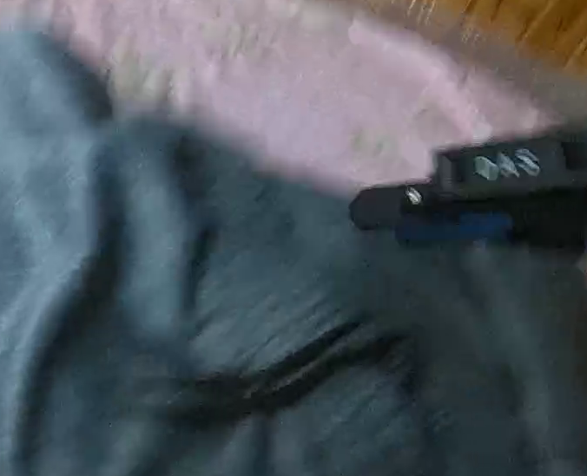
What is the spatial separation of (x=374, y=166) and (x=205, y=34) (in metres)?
0.159

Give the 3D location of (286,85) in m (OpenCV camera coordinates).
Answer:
(-0.003, -0.112, 0.469)

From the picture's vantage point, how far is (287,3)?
594 mm

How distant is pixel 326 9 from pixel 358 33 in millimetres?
38

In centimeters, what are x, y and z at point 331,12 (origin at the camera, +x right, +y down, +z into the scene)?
(4.3, -22.7, 62.4)

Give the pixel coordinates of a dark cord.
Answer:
(268, 374)

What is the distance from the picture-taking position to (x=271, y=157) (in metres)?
0.387

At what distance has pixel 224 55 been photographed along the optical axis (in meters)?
0.459

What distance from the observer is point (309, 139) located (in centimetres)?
42.7

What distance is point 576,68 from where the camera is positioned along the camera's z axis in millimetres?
754

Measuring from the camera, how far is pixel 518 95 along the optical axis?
29.44 inches

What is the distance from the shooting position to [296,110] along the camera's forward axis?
0.446m

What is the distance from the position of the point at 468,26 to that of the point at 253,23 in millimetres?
285

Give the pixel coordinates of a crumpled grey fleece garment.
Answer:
[113, 306]

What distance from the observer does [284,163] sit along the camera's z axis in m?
0.386
